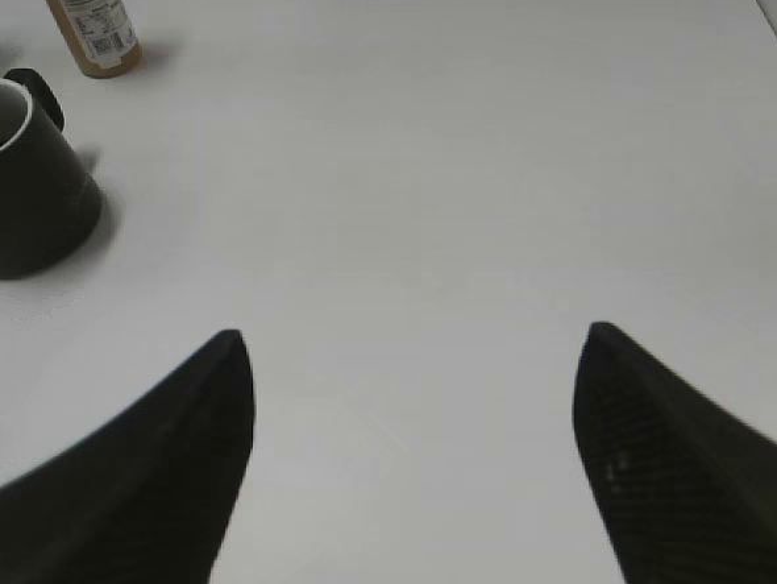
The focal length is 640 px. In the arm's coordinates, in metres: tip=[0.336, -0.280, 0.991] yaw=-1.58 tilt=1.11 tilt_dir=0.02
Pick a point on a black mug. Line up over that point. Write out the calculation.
Black mug: at (50, 201)
Spot straight below the gripper: below the picture
Error right in the picture: about -0.218 m
Error up in the picture: about 0.206 m
Picture right, in the arm's axes = (cos(yaw), sin(yaw)) = (cos(-1.58), sin(-1.58)) = (-0.009, -1.000)
Picture up, in the arm's axes = (-sin(yaw), cos(yaw)) = (1.000, -0.009)
Move = error right * picture right + error up * picture up = -0.218 * (-0.009, -1.000) + 0.206 * (1.000, -0.009) = (0.208, 0.216) m
Goal = tip + move = (0.336, -0.280) + (0.208, 0.216) = (0.544, -0.064) m
Distance to move = sqrt(0.208^2 + 0.216^2) = 0.300 m
Already lined up (within 0.02 m)? 0.300 >= 0.02, so no
